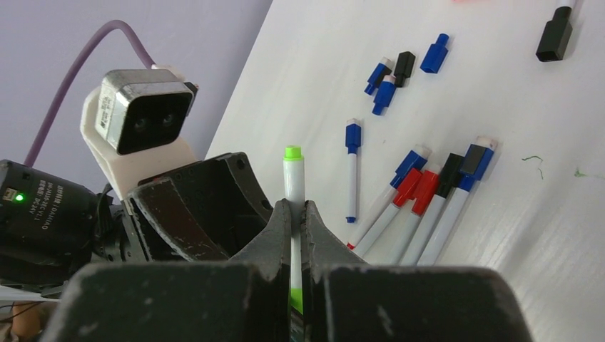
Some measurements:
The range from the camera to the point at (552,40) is 197 millimeters.
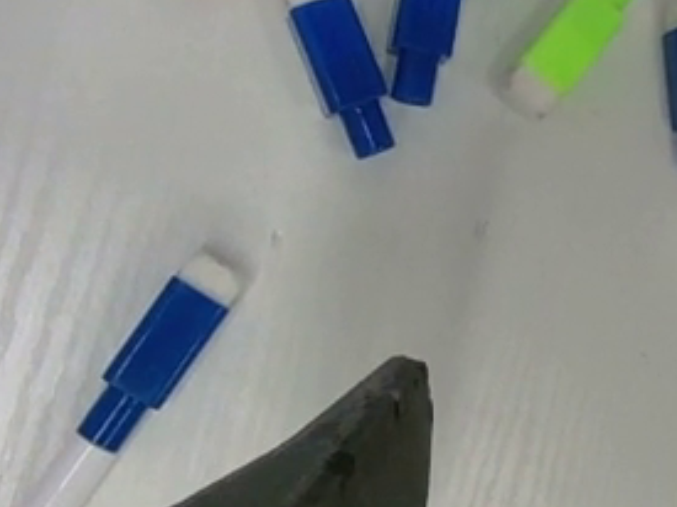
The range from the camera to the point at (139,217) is 231 millimeters.
